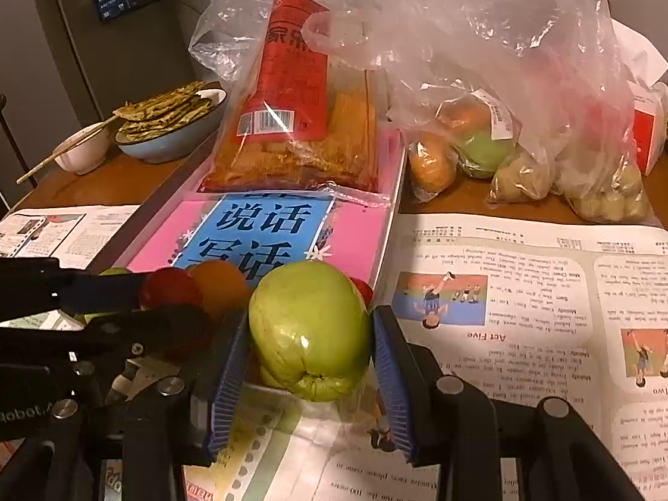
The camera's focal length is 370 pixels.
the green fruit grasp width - 3.8 cm
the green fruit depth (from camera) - 10.2 cm
